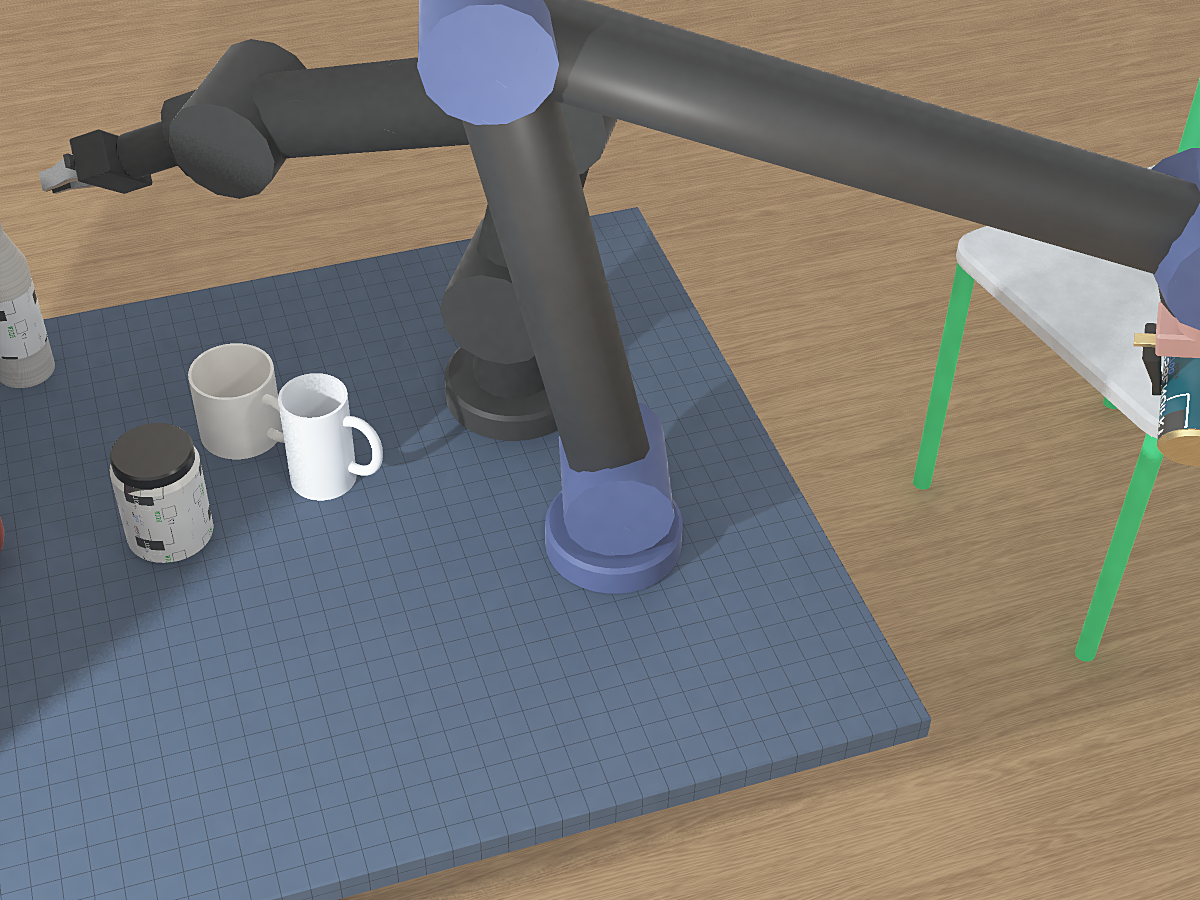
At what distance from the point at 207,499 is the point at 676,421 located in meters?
0.48

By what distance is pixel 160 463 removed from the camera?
158.8 cm

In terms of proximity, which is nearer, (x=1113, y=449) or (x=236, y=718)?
(x=236, y=718)

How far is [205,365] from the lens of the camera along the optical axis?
5.756 ft

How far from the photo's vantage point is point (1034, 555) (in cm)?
257.5

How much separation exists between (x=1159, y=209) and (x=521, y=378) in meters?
0.67

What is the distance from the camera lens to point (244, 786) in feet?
4.85

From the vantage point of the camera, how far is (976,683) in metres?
2.40

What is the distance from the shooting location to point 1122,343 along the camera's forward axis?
2.21 meters

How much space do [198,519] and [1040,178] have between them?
2.706ft

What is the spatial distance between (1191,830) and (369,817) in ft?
4.09

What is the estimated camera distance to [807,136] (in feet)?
4.22

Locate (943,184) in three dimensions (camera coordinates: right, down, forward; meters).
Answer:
(0.258, -0.199, 1.309)

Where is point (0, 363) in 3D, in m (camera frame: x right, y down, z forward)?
(-0.621, -0.090, 1.806)

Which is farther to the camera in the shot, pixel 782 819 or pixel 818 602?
pixel 782 819

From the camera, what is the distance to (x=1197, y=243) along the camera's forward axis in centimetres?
131.6

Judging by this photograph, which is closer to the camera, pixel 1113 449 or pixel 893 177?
pixel 893 177
